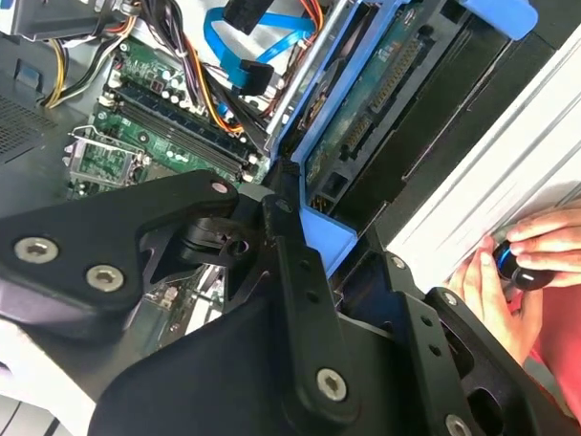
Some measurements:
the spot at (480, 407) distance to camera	3.7 in.
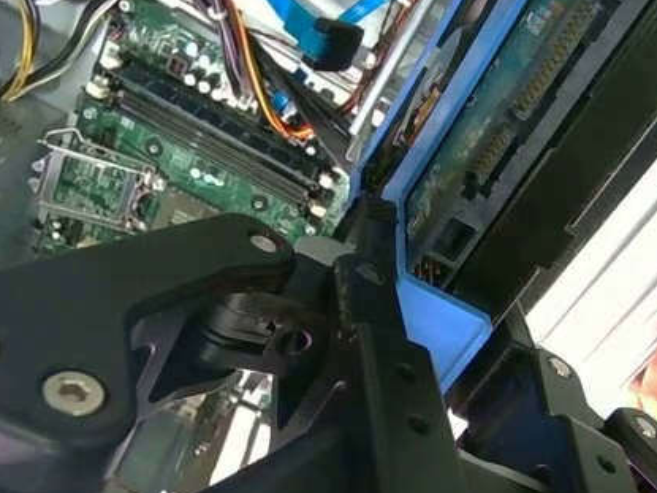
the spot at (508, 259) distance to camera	4.7 in.
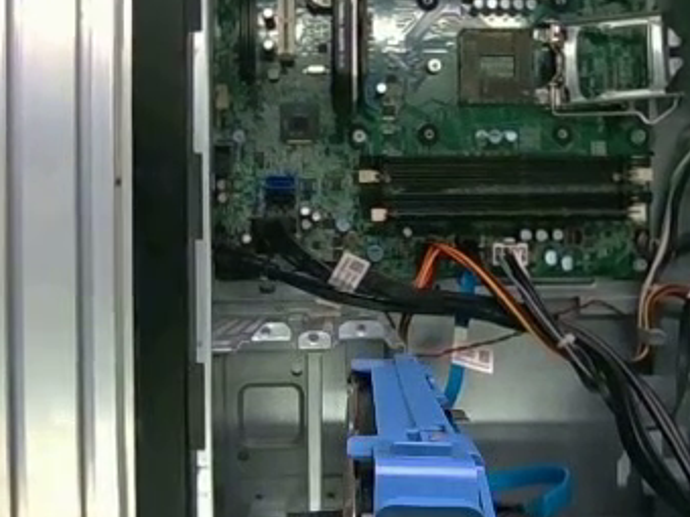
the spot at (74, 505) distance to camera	18.3 in.
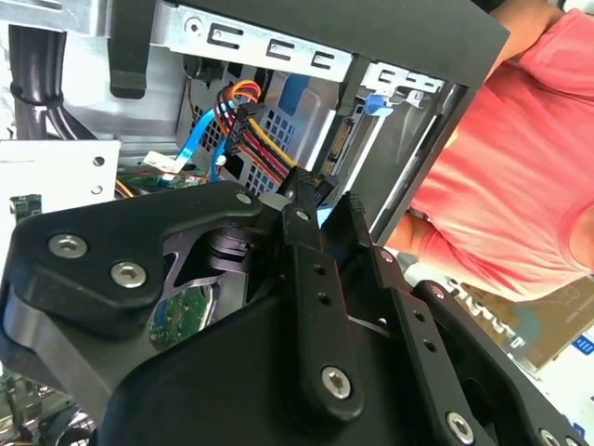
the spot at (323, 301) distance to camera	3.3 in.
